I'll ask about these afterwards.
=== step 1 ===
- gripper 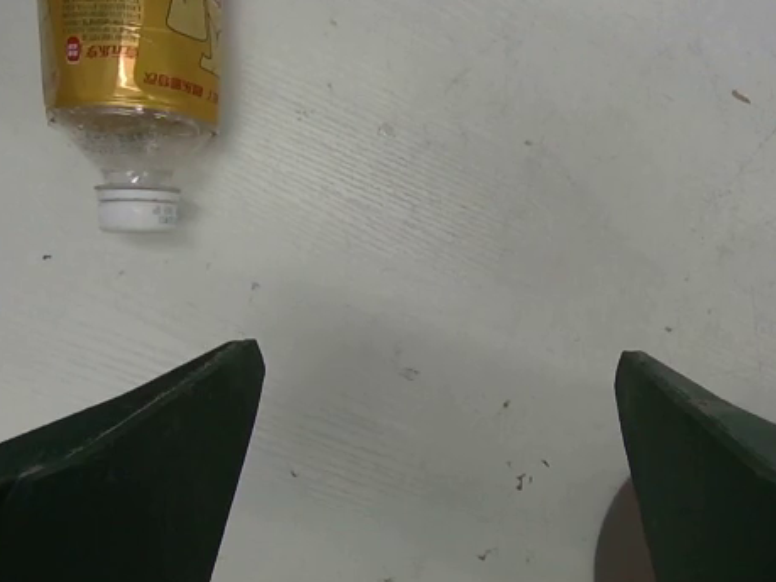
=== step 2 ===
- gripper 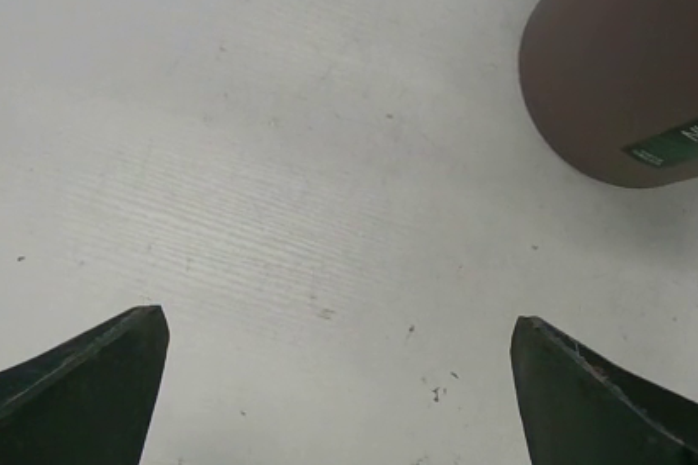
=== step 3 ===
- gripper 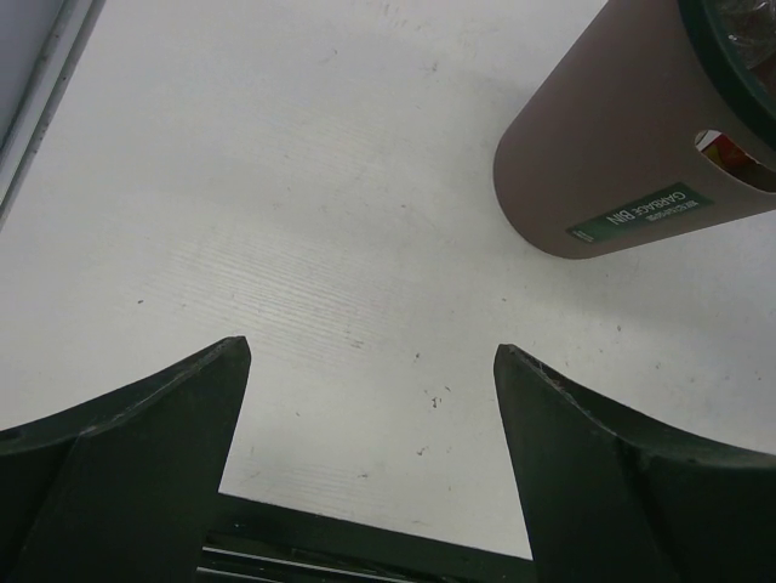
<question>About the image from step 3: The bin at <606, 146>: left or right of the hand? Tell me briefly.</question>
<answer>Right, no doubt.</answer>
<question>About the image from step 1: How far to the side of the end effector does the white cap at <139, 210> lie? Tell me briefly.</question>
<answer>Best guess: 12.2 cm left.</answer>
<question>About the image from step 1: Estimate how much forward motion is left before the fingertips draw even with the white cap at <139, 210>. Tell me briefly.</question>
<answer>The white cap at <139, 210> is 10.4 cm ahead.</answer>
